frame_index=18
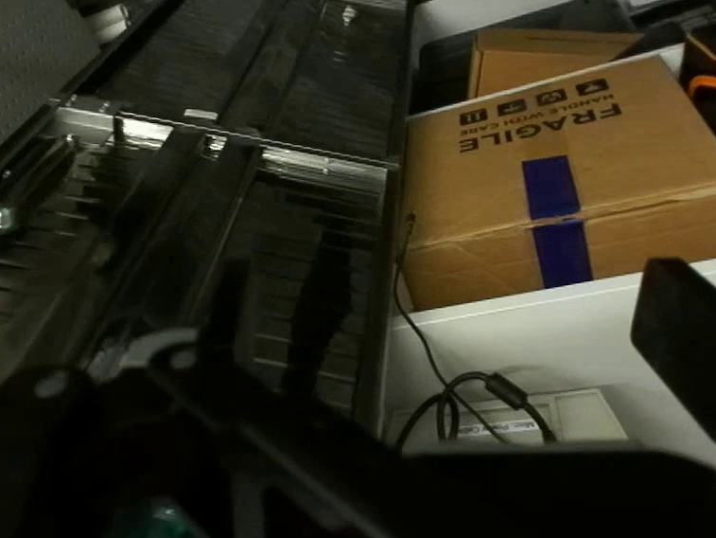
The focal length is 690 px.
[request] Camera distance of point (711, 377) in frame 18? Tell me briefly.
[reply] Roughly 132 mm from the viewpoint.
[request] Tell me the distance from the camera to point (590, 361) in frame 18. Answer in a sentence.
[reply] Point (590, 361) in frame 18 sits about 638 mm away.
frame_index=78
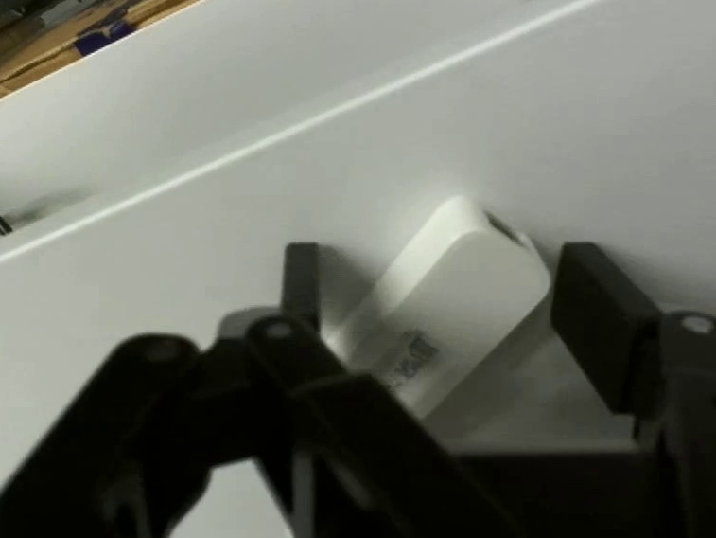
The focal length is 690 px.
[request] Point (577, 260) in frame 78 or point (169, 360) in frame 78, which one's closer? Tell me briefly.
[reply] point (169, 360) in frame 78
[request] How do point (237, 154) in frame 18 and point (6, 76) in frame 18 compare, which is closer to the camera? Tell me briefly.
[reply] Point (237, 154) in frame 18.
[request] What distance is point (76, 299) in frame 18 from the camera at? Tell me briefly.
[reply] Roughly 612 mm from the viewpoint.
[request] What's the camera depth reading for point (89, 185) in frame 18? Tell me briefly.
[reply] Estimated at 765 mm.
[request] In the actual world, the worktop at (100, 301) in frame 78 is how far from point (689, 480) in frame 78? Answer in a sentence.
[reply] It's about 149 mm.
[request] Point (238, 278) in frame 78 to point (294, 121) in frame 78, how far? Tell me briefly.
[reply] 44 mm or so.
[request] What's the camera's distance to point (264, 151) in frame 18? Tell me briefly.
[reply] 863 mm or so.
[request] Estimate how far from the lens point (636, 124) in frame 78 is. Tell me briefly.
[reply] Close to 168 mm.
